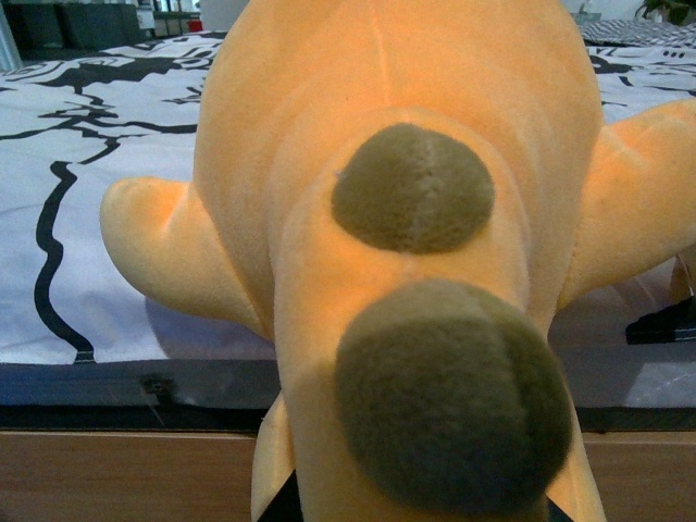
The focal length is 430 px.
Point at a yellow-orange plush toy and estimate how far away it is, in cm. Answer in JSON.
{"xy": [414, 184], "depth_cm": 5.9}
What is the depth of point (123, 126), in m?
0.332
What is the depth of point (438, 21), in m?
0.087
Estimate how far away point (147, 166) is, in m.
0.243
